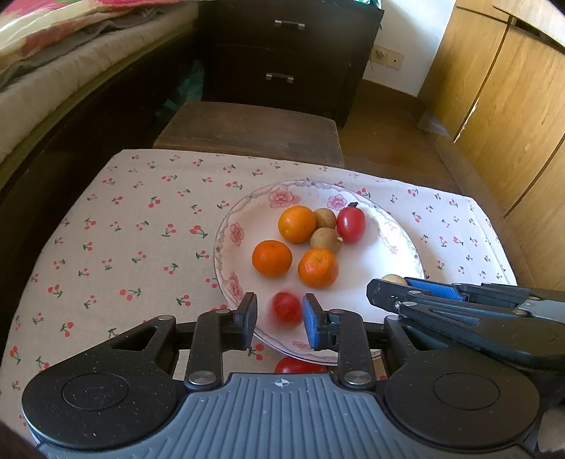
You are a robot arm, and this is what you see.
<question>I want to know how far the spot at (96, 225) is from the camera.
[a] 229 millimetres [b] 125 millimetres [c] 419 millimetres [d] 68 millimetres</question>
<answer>[a]</answer>
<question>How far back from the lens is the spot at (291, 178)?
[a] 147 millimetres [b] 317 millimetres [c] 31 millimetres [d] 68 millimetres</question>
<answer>[b]</answer>
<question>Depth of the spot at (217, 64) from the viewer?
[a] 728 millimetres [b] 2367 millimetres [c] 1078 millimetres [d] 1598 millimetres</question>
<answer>[a]</answer>
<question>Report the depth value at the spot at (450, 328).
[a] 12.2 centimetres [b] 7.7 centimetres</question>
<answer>[b]</answer>
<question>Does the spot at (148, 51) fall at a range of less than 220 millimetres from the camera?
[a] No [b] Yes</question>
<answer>[a]</answer>
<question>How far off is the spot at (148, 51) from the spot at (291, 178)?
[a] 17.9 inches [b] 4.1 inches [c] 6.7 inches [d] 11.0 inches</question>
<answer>[a]</answer>
